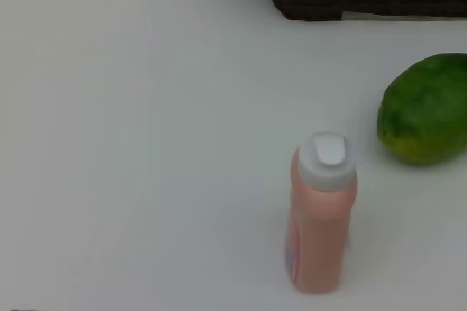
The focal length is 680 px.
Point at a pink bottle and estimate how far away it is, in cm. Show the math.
Position in the image: (322, 215)
Opposite edges: (289, 211), (350, 214)
Size in the image = √((350 - 289)² + (214 - 211)²) = 61 px
Actual size ≈ 3.2 cm
Depth = focal length · actual size / size in the image = 680 · 3.2 / 61 = 35.7 cm
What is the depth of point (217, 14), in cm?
55.1
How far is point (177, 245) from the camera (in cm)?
41.8
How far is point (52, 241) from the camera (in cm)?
41.9
